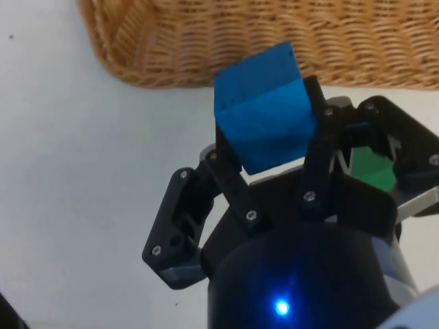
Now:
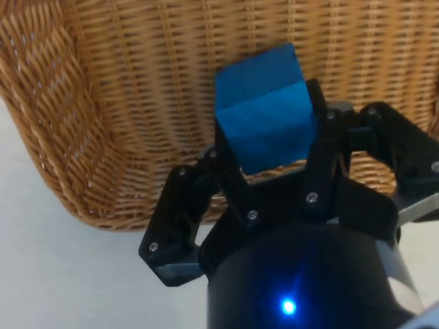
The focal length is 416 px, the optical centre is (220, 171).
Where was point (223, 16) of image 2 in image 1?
out of view
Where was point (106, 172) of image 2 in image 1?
[135, 24]
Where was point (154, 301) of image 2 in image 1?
[154, 205]
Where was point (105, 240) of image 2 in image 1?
[114, 126]
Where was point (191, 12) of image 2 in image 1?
out of view
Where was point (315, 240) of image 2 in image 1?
on the gripper
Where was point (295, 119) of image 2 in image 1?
moved
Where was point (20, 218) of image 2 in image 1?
[29, 91]
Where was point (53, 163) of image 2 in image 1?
out of view
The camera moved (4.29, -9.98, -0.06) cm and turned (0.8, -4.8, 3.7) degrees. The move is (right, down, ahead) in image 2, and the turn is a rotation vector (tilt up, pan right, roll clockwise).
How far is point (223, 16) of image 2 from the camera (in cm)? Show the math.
Match in image 1: out of view, so can't triangulate
Depth by eye ≈ 25.4 cm
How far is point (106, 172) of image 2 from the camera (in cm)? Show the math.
Match in image 1: (135, 24)
Lens distortion: small
Corrected for the turn = (135, 24) rotated by (-0.8, 4.8, -3.7) degrees = (162, 37)
Parallax in y = 37 - 172 = -135 px
Pixels from centre = 37 - 171 = -134 px
Depth = (focal length * move down - pixels from centre * move ahead) / parallax = (416 * (-9.98) - (-134) * (-0.06)) / (-135) = (-4151.68 - 8.04) / (-135) = -4159.72 / (-135) = 30.8 cm
